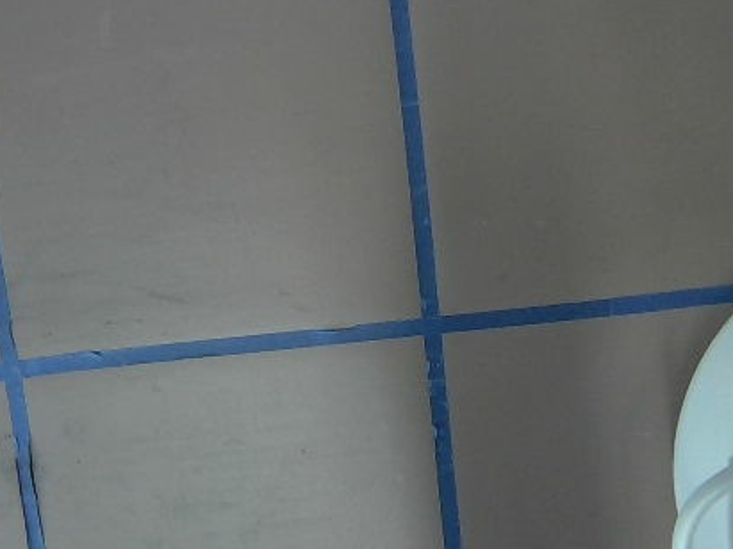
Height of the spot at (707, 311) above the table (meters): 0.00
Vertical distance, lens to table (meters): 0.45
